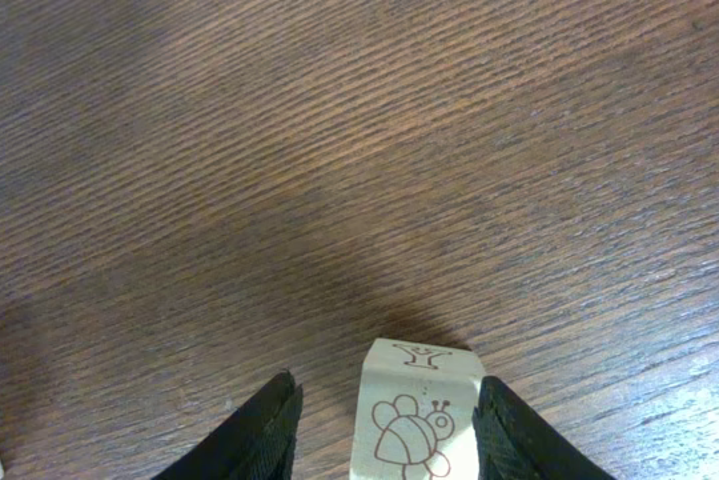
how far is the pale block @ (420, 387) away from the gripper tips Answer: The Euclidean distance from the gripper fingertips to the pale block @ (420, 387) is 1.1 cm.
